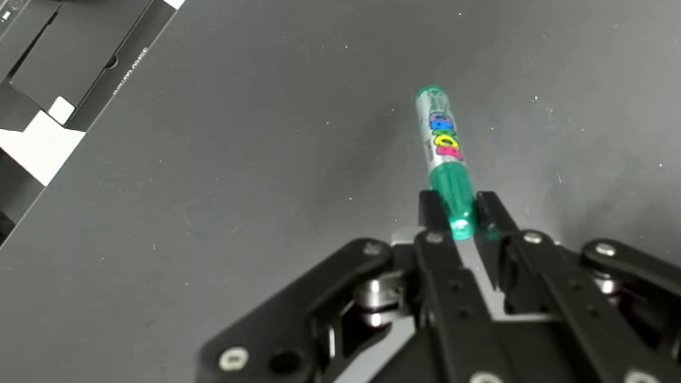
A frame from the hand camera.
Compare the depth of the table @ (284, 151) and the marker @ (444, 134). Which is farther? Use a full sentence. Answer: Between the table @ (284, 151) and the marker @ (444, 134), the object deeper in the scene is the table.
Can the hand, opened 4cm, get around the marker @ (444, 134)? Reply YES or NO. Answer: YES.
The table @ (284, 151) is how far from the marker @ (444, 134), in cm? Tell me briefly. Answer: The distance from the marker @ (444, 134) to the table @ (284, 151) is 20.0cm.
